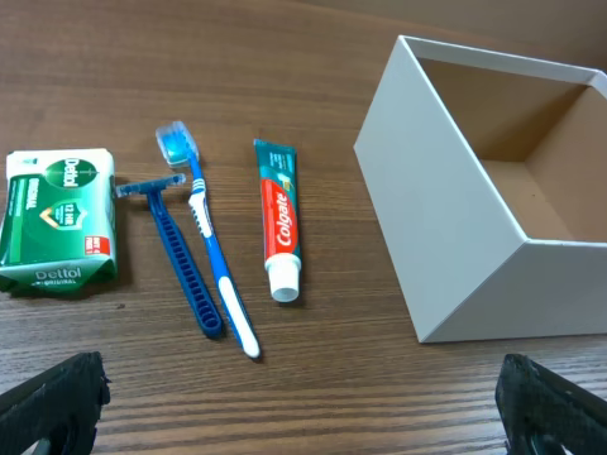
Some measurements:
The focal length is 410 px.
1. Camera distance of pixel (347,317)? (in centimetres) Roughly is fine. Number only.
25
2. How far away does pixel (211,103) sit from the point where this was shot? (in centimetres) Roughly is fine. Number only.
36
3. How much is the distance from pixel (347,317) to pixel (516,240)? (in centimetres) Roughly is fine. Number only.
11
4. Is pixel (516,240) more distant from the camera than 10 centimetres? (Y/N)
Y
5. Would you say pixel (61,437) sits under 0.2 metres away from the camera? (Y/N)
Y
